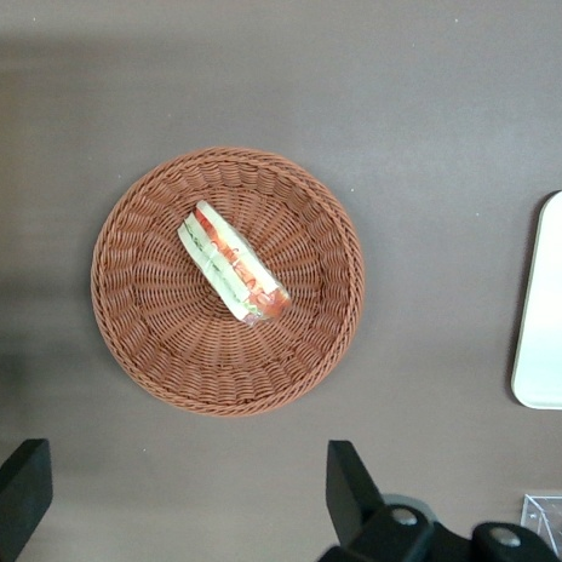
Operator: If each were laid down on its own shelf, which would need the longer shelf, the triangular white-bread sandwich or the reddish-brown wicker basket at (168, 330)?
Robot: the reddish-brown wicker basket
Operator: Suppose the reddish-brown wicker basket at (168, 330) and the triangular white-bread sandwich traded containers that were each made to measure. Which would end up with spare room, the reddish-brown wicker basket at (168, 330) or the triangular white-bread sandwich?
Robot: the triangular white-bread sandwich
